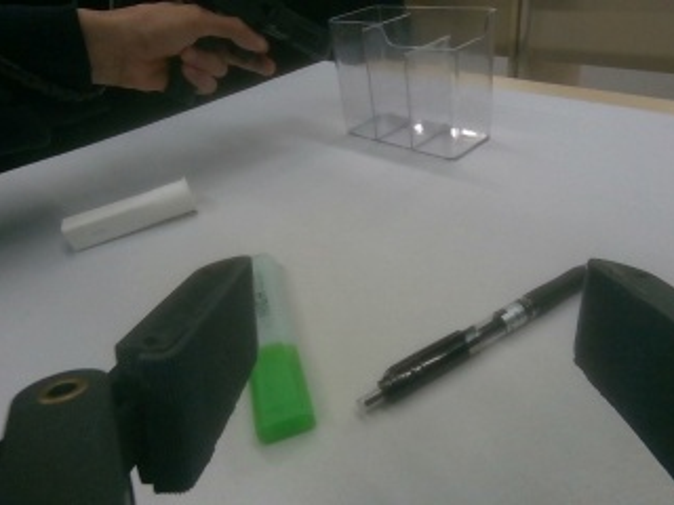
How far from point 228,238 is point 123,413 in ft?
0.861

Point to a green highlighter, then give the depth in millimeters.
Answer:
[279, 348], 212 millimeters

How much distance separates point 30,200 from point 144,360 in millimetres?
431

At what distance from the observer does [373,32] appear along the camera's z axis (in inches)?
14.19

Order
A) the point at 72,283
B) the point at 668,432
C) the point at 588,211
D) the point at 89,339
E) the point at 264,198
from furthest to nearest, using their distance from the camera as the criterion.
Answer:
1. the point at 264,198
2. the point at 72,283
3. the point at 588,211
4. the point at 89,339
5. the point at 668,432

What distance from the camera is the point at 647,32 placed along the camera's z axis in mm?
1383

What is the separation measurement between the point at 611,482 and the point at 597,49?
1.759 metres

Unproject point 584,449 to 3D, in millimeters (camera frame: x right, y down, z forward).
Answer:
(93, 74, 164)

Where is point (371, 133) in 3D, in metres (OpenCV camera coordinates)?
(0.033, -0.109, 0.419)

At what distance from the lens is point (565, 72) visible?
162.5cm

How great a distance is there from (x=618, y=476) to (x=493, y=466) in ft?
0.141

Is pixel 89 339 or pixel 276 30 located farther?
pixel 276 30

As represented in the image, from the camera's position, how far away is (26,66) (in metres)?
0.351

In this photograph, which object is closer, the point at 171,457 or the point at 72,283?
the point at 171,457

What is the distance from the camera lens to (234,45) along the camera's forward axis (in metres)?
0.403

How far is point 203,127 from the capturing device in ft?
1.679

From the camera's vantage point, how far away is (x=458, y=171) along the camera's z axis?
0.350 meters

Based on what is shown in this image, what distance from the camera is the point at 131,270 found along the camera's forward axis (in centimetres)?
30.8

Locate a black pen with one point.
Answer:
[477, 335]
